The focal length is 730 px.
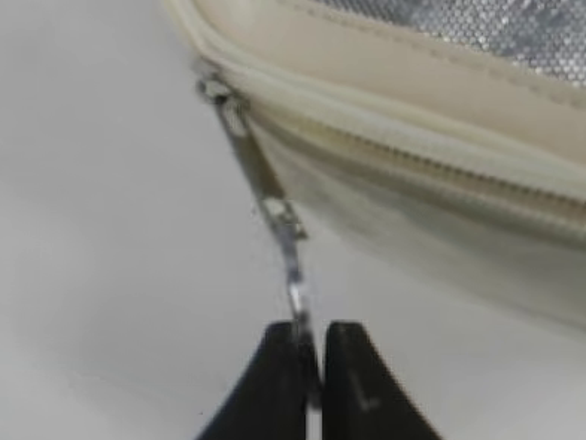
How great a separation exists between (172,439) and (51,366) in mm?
58

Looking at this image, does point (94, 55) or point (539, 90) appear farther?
point (94, 55)

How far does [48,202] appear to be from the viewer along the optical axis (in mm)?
305

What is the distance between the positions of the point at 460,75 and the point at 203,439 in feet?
0.23

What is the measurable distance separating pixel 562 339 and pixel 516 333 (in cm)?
1.4

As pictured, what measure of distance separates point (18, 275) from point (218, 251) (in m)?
0.09

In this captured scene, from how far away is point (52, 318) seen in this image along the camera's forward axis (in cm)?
28.7

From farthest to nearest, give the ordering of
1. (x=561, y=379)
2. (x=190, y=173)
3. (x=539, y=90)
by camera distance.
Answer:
(x=190, y=173) > (x=561, y=379) > (x=539, y=90)

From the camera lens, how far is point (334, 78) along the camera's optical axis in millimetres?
122

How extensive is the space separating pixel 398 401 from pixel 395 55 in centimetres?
5.9

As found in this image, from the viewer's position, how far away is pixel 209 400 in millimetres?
259

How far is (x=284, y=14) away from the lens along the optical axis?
132 mm

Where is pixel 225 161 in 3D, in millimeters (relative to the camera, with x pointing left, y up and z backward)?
(26, 23, -285)

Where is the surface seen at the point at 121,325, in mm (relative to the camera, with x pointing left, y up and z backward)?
(64, -39, -278)

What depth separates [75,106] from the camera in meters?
0.32

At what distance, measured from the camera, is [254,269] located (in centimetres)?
26.8

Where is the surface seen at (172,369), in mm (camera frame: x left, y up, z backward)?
(43, -53, -266)

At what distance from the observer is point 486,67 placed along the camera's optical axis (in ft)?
0.39

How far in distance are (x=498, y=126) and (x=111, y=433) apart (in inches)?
7.96

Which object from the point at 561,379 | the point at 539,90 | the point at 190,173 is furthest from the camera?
the point at 190,173

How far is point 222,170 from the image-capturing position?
28.4 cm

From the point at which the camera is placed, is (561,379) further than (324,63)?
Yes

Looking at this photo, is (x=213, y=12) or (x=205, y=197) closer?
(x=213, y=12)
